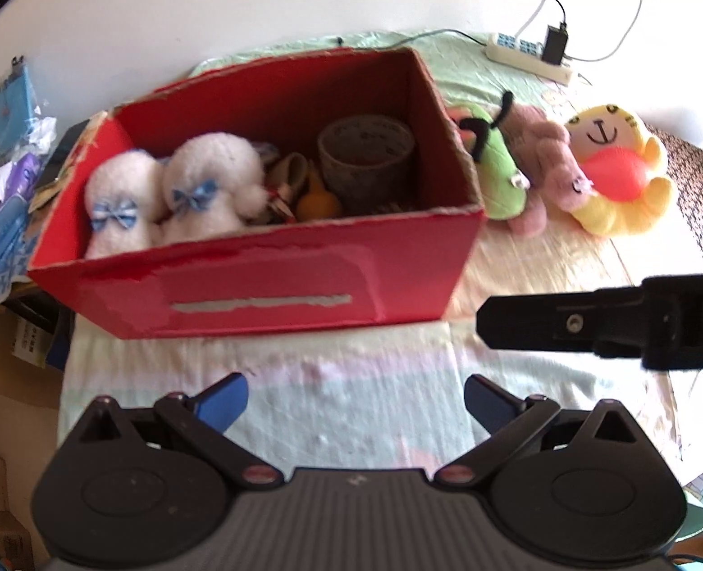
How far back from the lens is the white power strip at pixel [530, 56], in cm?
Its depth is about 41.5 cm.
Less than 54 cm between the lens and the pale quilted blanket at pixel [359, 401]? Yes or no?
Yes.
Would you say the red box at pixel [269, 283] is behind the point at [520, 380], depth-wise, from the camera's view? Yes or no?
No.
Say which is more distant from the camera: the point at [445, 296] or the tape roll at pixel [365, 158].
the tape roll at pixel [365, 158]
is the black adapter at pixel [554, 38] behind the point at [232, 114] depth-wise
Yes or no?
Yes.
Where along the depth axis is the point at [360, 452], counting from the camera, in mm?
Looks like 211 mm.
